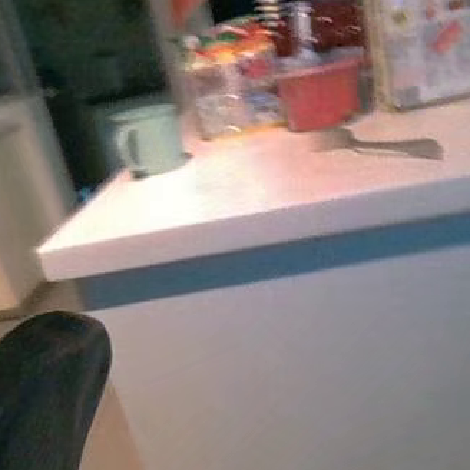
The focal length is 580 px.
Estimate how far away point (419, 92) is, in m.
0.779
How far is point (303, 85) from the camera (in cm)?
76.9
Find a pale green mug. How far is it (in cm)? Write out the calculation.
Pixel: (148, 131)
Endpoints: (118, 147), (179, 133)
Size in the image = √((179 − 118)² + (147 − 133)²) = 63 px
True size ≈ 8.3 cm
Distance from the camera = focal length × true size / size in the image = 580 × 8.3 / 63 = 76.4 cm
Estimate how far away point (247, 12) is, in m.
0.980
